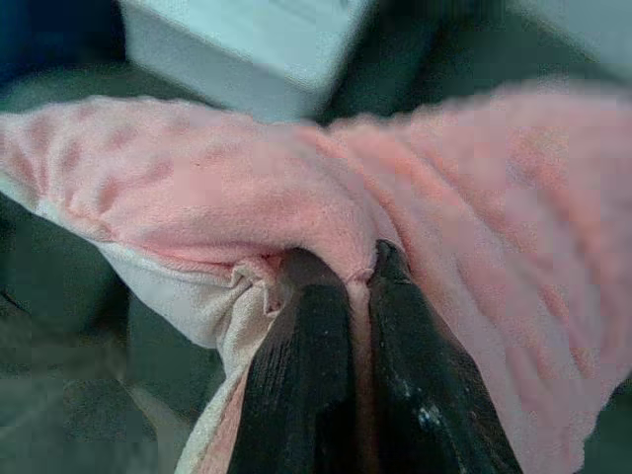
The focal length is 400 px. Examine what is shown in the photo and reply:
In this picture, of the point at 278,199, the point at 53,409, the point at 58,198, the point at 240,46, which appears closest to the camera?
the point at 278,199

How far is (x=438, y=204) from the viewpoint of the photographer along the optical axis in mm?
142

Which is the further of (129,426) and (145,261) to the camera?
(129,426)

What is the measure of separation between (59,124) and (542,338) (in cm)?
17.7

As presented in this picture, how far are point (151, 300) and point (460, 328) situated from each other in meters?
0.091

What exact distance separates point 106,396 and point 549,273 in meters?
1.011

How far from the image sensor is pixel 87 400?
2.917ft

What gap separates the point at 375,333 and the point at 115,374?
3.169 ft

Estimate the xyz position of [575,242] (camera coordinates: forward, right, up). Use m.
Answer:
(0.149, 0.094, -0.002)

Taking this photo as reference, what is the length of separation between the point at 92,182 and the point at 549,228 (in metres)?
0.159

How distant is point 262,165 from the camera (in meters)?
0.111

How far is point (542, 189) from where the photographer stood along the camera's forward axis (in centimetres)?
15.8

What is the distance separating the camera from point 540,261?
0.143 meters

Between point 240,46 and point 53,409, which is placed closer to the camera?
point 240,46

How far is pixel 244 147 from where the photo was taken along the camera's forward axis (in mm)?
120

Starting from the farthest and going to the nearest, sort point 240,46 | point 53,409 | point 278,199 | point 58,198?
1. point 53,409
2. point 240,46
3. point 58,198
4. point 278,199

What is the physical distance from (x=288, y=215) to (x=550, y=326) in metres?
0.093

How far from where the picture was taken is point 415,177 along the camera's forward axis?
0.151 m

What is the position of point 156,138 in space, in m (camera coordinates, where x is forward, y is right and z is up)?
(0.131, -0.054, 0.032)

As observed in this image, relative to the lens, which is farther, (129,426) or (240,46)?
(129,426)

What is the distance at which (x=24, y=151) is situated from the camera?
136mm

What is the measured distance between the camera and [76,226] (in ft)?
0.408

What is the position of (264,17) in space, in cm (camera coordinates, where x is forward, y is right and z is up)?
(53.2, -7.6, 29.3)
